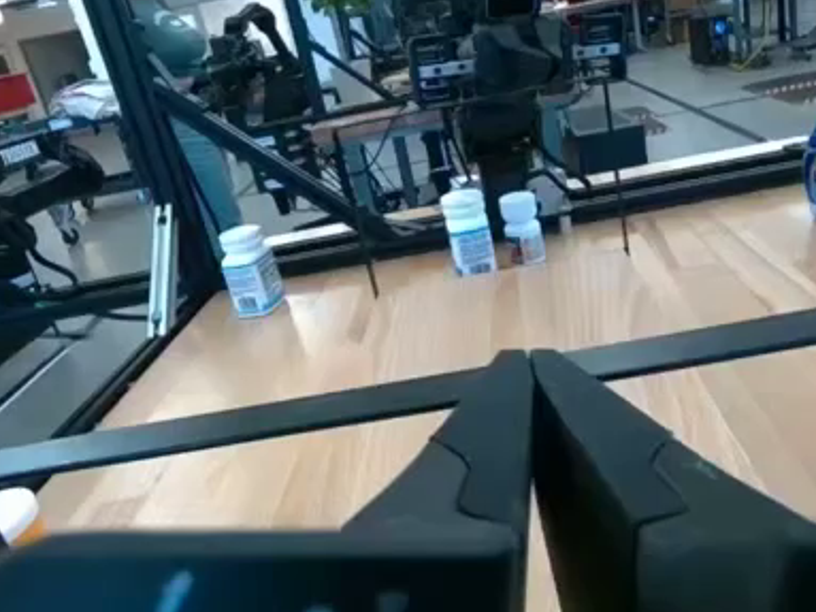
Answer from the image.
Could you tell me the side and height adjustment to line the gripper up with the white cap seen at x=11, y=506?
=> You'd go 23.9cm to the left and 17.3cm down.
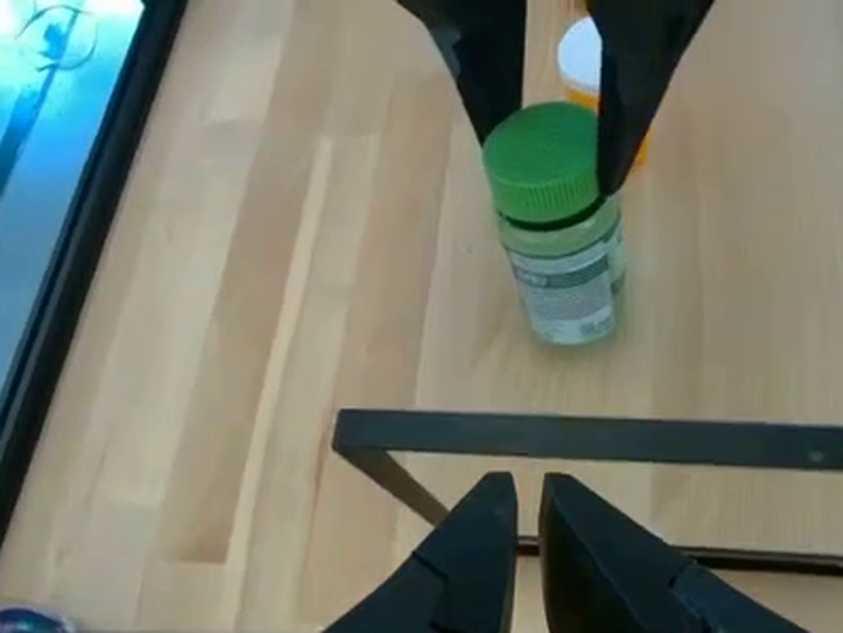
Could you tell me the side and height adjustment to line the gripper up with the green cap?
=> You'd go 1.5cm to the right and 5.5cm up.
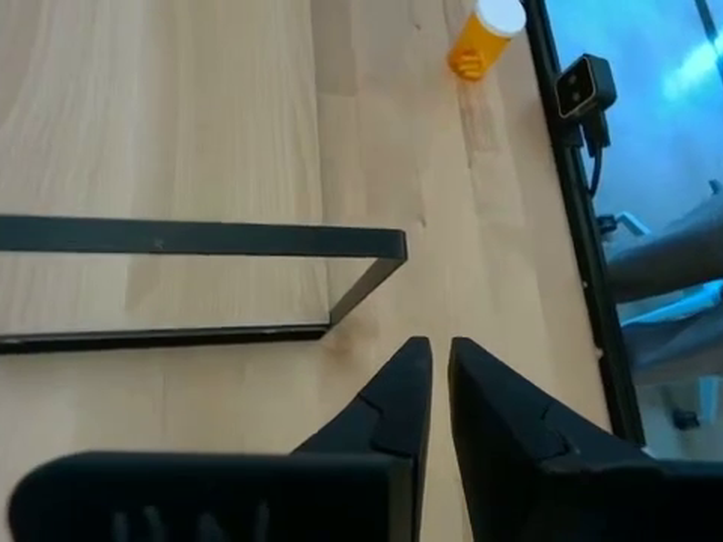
Could you tell me the side and height adjustment to line the gripper up with the orange bottle?
=> You'd go 6.3cm to the right and 10.4cm up.
